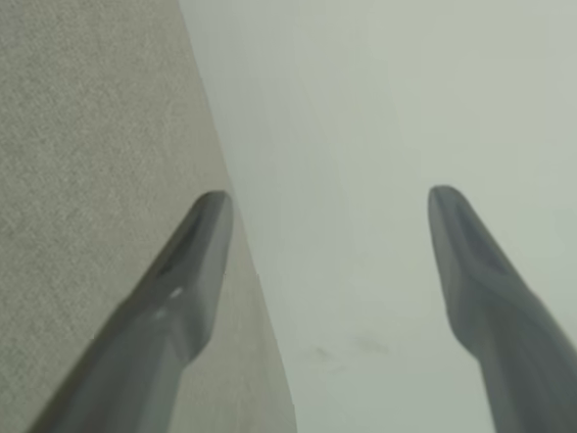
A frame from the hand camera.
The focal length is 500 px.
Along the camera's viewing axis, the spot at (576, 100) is 0.603 metres out.
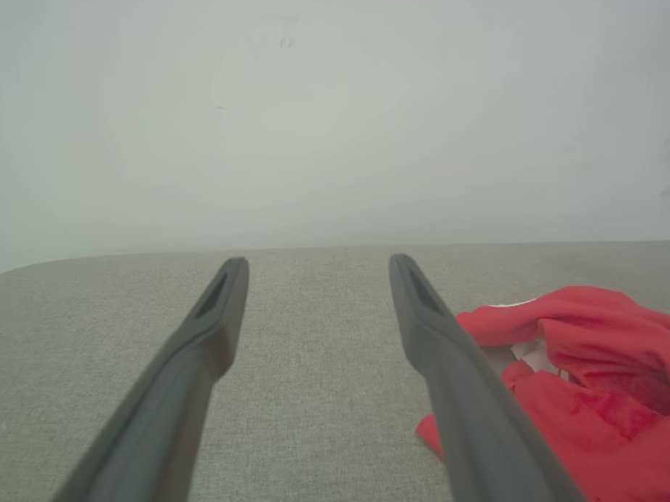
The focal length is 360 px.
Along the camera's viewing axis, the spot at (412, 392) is 0.264 metres out.
